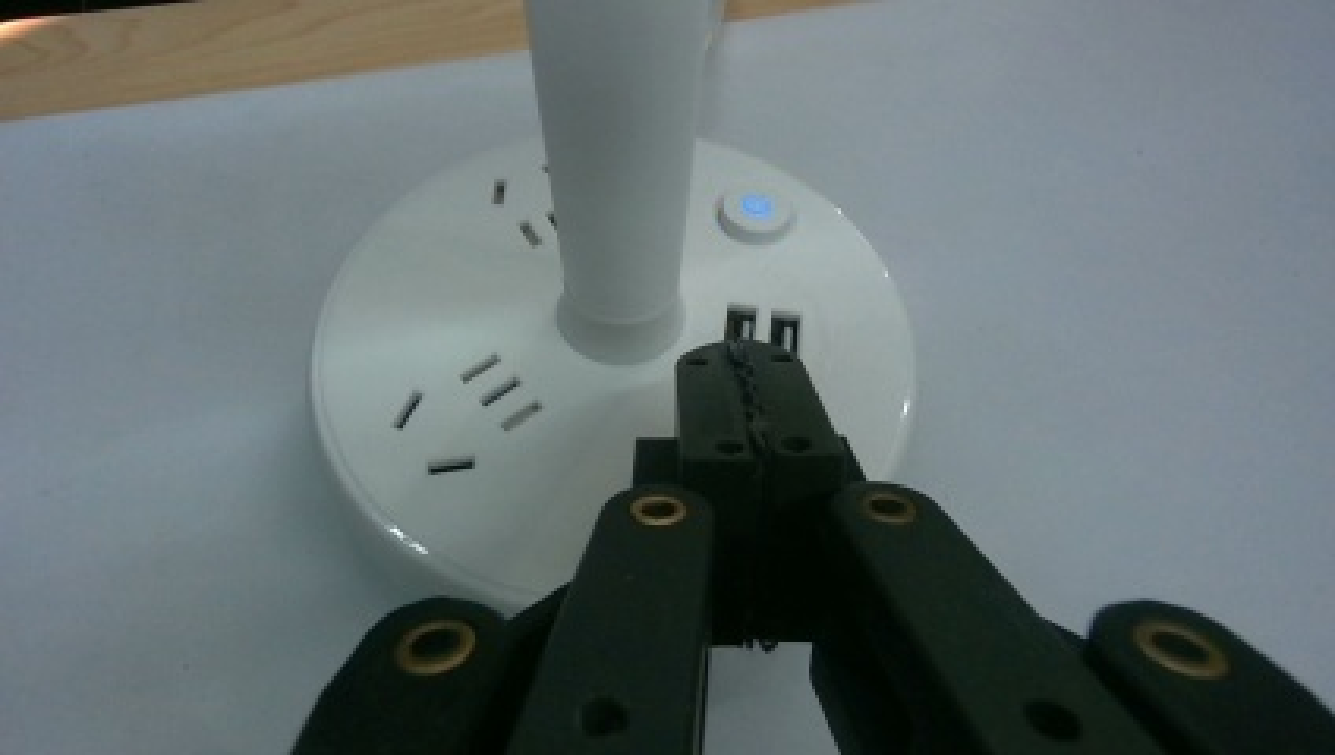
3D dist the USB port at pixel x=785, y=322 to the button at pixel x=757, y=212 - 2.7 cm
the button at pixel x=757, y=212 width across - 1.5 cm
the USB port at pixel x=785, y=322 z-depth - 13.3 cm
